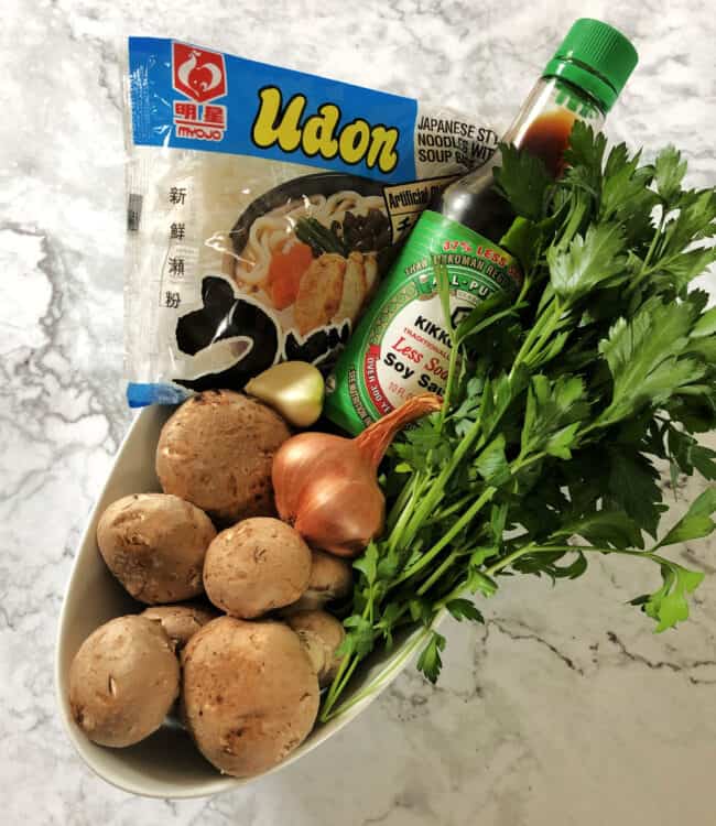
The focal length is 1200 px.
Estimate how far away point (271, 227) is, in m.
0.480
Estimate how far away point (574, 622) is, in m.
0.512
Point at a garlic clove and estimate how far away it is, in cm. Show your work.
Location: (291, 391)
Edge pixels: (256, 377), (322, 404)
Size in the image = √((322 - 256)² + (404 - 377)²) = 71 px
Real size ≈ 2.9 cm
Distance = focal length × real size / size in the image = 1200 × 2.9 / 71 = 49.0 cm
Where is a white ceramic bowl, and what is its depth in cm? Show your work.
Location: (108, 601)
Edge pixels: (95, 506), (234, 786)
Size in the image = √((234 - 95)² + (786 - 506)²) = 313 px
Real size ≈ 11.6 cm
Distance = focal length × real size / size in the image = 1200 × 11.6 / 313 = 44.5 cm
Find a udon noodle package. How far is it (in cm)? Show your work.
Location: (264, 209)
Edge pixels: (126, 365), (380, 94)
Size in the image = √((380 - 126)² + (365 - 94)²) = 371 px
Real size ≈ 14.9 cm
Distance = focal length × real size / size in the image = 1200 × 14.9 / 371 = 48.2 cm
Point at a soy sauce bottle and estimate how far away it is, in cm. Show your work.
Location: (470, 239)
Edge pixels: (342, 424), (613, 31)
Size in the image = √((613 - 342)² + (424 - 31)²) = 477 px
Real size ≈ 18.8 cm
Distance = focal length × real size / size in the image = 1200 × 18.8 / 477 = 47.3 cm
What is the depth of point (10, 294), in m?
0.523
